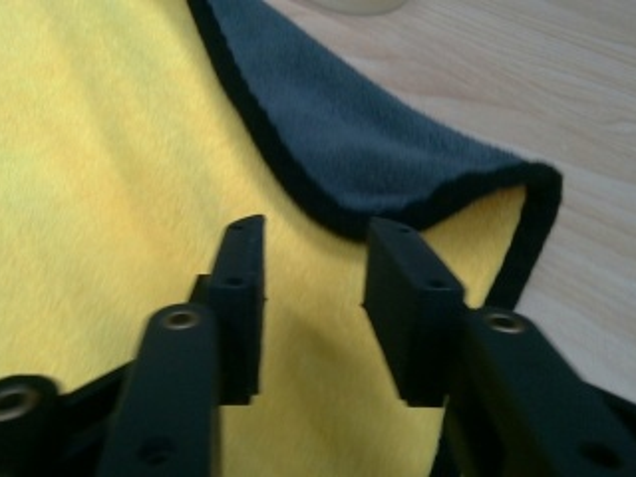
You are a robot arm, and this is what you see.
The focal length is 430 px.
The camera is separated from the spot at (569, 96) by 20.6cm.
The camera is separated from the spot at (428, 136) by 17.0cm.
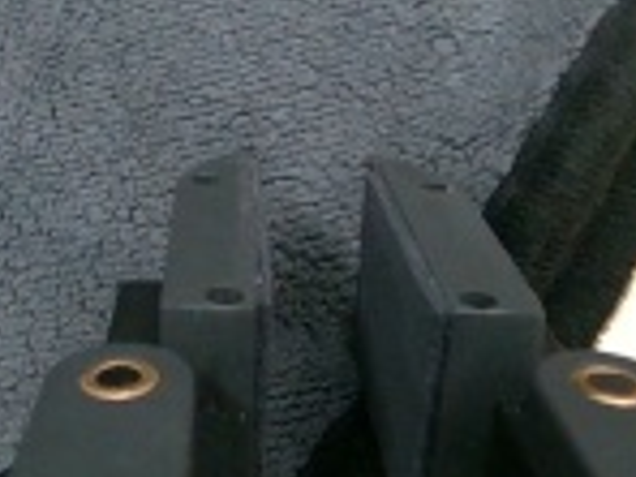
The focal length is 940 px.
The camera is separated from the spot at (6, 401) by 9.1cm.
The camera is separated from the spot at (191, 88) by 11.2cm.
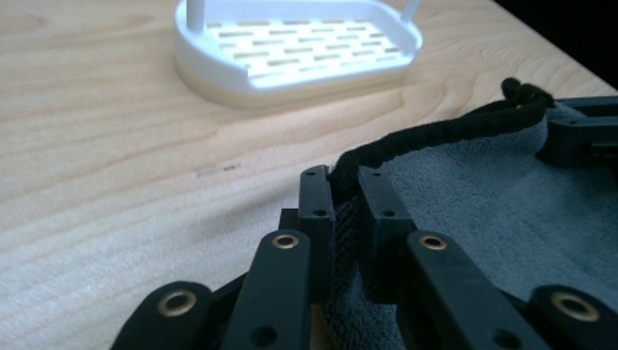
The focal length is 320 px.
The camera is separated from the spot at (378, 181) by 9.3cm.
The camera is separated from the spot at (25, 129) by 12.1cm.
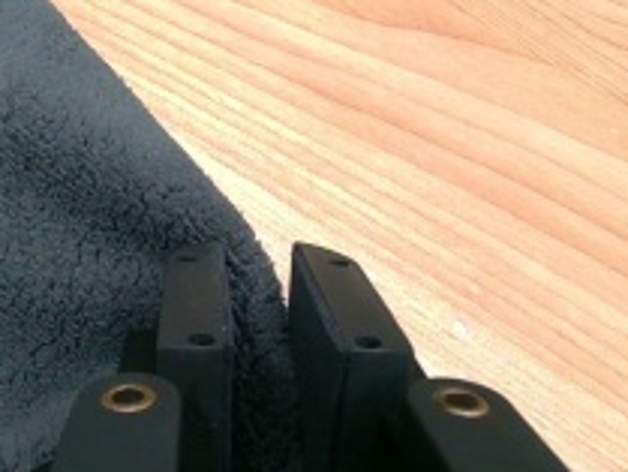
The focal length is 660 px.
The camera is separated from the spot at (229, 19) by 16.1cm.
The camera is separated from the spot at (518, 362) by 13.4cm.
